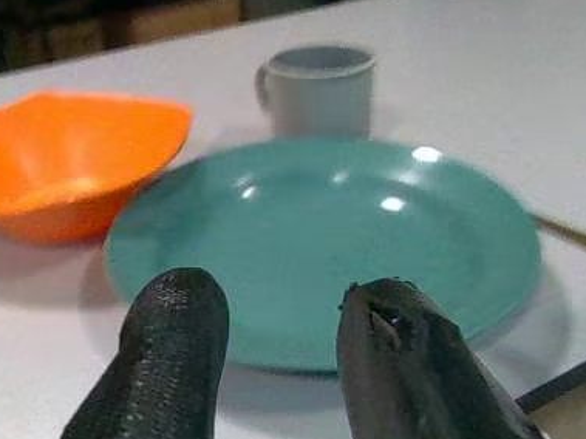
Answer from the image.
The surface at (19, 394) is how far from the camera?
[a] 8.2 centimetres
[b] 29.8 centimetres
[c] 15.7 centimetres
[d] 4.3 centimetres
[b] 29.8 centimetres
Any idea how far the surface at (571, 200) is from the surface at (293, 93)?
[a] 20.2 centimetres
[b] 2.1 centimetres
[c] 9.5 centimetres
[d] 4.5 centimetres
[a] 20.2 centimetres
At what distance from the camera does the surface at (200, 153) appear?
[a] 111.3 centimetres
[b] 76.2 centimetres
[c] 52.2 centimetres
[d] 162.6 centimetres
[c] 52.2 centimetres
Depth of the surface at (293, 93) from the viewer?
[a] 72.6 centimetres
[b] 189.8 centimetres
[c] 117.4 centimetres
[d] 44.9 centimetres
[d] 44.9 centimetres
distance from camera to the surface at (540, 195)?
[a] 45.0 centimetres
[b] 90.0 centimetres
[a] 45.0 centimetres
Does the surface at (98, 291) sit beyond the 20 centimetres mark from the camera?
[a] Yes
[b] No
[a] Yes
